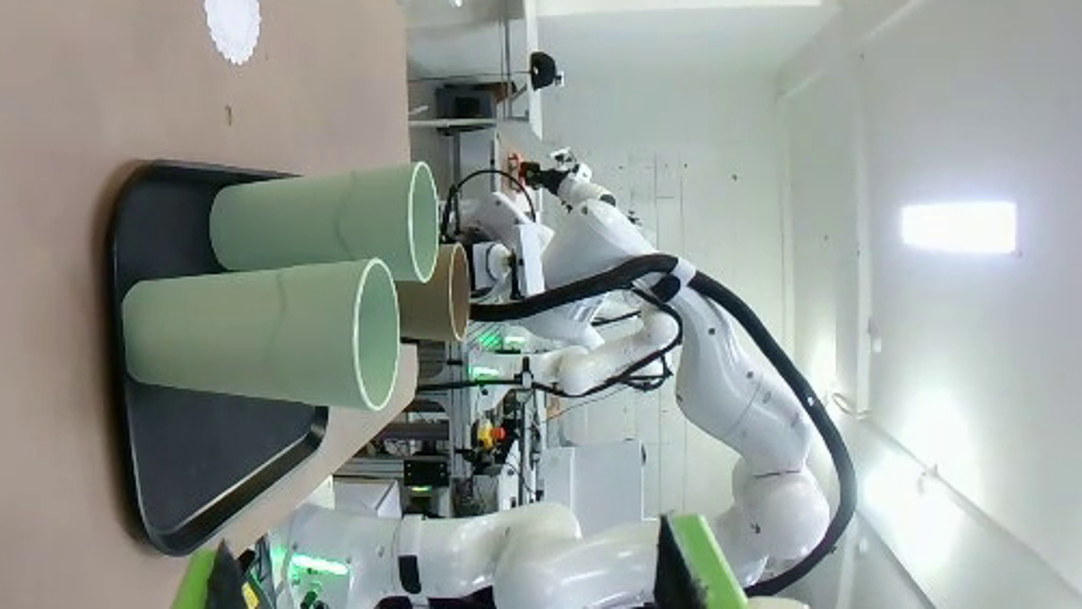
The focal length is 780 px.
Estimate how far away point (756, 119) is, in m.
4.892
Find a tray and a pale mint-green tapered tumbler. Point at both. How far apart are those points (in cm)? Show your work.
Tray: pixel (199, 454), depth ≈ 53.3 cm
Pale mint-green tapered tumbler: pixel (309, 331), depth ≈ 40.7 cm
Difference in the image plane ≈ 15.0 cm
Depth difference = 53.3 − 40.7 = 12.6 cm
Distance = √(difference in the image plane² + depth difference²) = √(15.0² + 12.6²) = 19.6 cm
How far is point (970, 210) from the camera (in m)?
2.740
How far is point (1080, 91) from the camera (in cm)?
196.1
